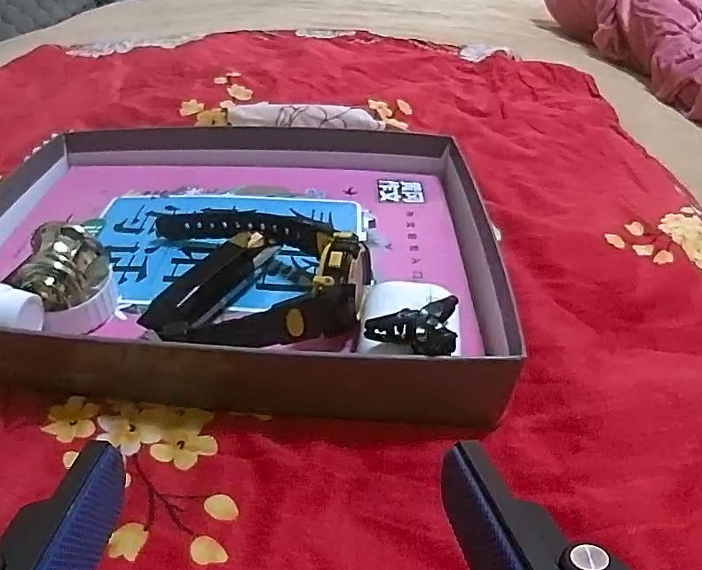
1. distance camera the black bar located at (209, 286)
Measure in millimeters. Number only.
249
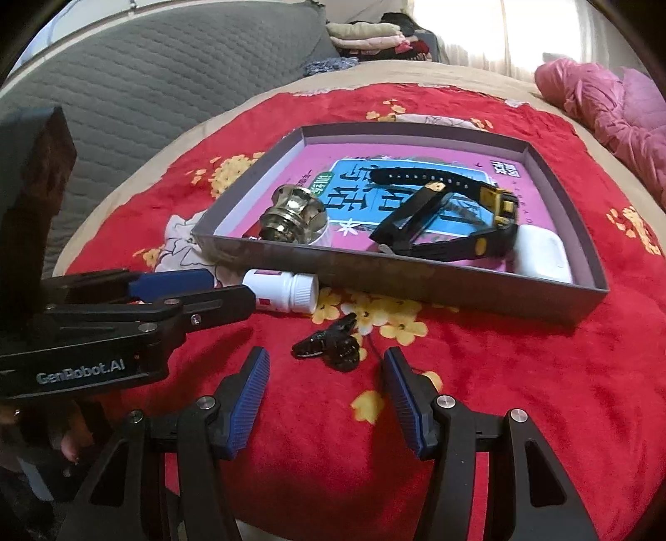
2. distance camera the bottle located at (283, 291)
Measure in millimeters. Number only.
155
